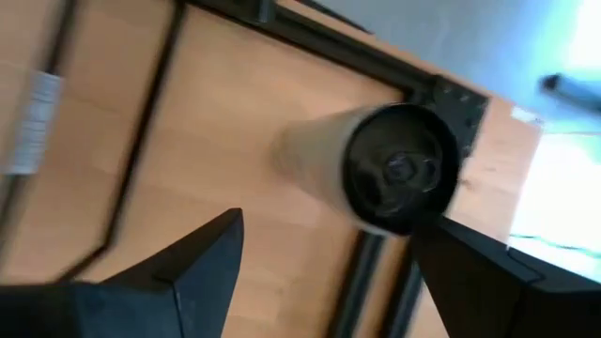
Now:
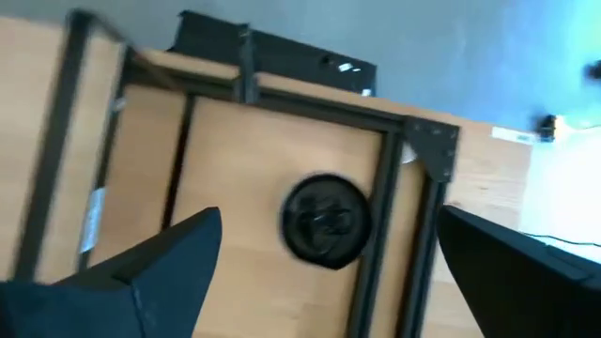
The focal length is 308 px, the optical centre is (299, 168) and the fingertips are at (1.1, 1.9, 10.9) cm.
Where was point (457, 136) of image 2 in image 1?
[484, 108]
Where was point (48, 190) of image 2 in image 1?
out of view
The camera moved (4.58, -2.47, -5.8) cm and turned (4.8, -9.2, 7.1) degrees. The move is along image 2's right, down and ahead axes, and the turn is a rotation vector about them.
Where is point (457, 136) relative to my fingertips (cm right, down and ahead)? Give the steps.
Match in image 1: (484, 108)
Lens distortion: small
Corrected for the turn = (484, 108) rotated by (-4.8, 9.2, -7.1) degrees = (546, 101)
Disparity in x = 546 - 457 = 89 px
Pixels from centre = 546 - 299 = 247 px
Depth = (focal length × move right - pixels from centre × move ahead) / disparity = (308 × 4.58 - 247 × (-5.8)) / 89 = (1410.64 - (-1432.6)) / 89 = 2843.24 / 89 = 31.9 cm
Right of the camera ≈ 16.6 cm
Down from the camera ≈ -3.3 cm
Offset = (right, down, depth) - fingertips = (16.6, -3.3, 31.9) - (1.1, 1.9, 10.9) = (15.5, -5.2, 21.0) cm
Between the fingers? no
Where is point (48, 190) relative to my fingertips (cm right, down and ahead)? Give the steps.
Match in image 1: out of view, so can't triangulate
Estimated depth ≈ 14.3 cm
Right of the camera = (x - centre x) × depth / focal length = (48 - 299) × 14.3 / 308 = -11.7 cm
Down from the camera = (y - centre y) × depth / focal length = (190 - 168) × 14.3 / 308 = 1.0 cm
Offset = (right, down, depth) - fingertips = (-11.7, 1.0, 14.3) - (1.1, 1.9, 10.9) = (-12.8, -0.9, 3.4) cm
Between the fingers? no
